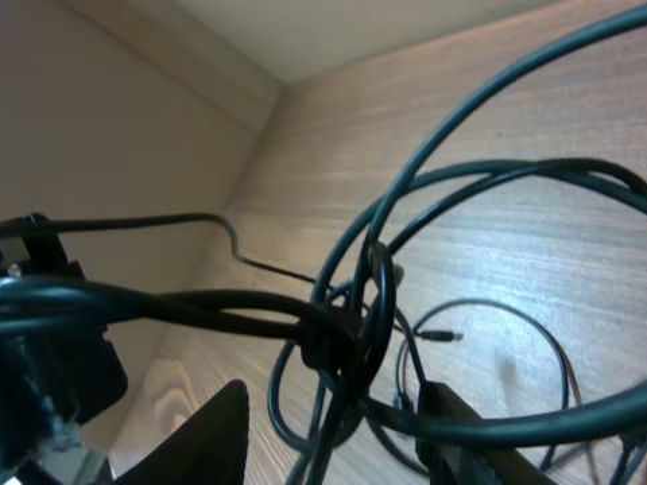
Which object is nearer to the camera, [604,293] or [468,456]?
[468,456]

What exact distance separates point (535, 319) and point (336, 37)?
0.522m

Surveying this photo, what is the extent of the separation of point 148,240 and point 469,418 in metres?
0.809

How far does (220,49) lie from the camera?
2.695 feet

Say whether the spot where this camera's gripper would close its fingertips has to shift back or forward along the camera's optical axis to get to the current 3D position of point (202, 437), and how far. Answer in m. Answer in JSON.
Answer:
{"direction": "back", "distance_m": 0.027}

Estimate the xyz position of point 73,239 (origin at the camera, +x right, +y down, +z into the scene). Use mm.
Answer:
(-419, -6, 747)

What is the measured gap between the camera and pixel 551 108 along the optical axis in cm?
36.0

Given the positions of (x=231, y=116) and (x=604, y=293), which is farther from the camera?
(x=231, y=116)

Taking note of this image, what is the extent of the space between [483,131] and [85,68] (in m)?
0.648

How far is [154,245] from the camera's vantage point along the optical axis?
0.813m

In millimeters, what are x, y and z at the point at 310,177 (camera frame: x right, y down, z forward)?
(-18, -96, 647)

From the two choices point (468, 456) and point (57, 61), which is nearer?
point (468, 456)

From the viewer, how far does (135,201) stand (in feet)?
2.574

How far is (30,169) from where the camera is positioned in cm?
70.1

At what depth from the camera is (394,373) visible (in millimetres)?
376

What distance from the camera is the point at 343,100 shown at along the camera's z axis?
0.666 m

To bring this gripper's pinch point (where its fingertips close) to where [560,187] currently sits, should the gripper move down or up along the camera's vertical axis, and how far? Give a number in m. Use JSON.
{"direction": "up", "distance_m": 0.076}

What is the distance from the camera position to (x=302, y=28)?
67.5cm

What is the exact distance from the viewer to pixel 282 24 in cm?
68.8

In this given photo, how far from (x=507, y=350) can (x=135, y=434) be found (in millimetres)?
701

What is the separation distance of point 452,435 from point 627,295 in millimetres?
254

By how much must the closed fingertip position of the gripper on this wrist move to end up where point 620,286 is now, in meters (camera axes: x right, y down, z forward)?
(0.183, -0.007, 0.171)

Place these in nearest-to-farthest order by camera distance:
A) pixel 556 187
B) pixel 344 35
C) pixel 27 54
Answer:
pixel 556 187 < pixel 344 35 < pixel 27 54

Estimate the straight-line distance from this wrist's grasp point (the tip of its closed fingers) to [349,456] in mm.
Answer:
324

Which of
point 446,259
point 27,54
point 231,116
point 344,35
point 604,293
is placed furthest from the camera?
point 231,116

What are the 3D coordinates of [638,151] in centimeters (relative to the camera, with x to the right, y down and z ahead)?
(21.7, -6.3, 29.0)

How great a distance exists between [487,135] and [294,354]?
31.1cm
